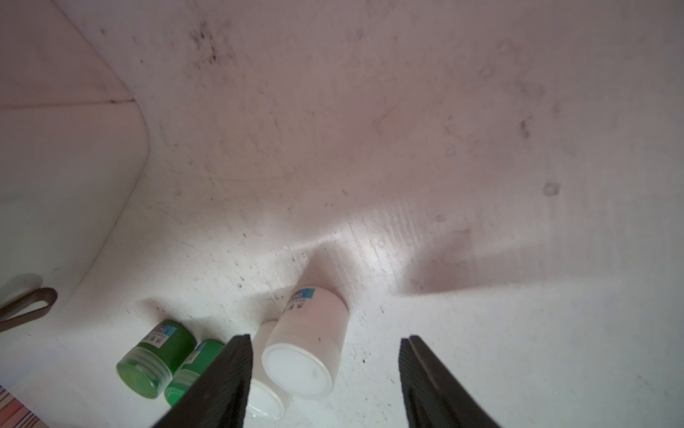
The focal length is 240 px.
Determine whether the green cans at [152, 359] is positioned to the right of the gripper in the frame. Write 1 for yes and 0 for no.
0

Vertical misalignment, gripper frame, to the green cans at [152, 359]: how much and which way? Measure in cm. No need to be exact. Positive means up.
-6

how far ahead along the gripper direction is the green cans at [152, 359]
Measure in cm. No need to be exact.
4

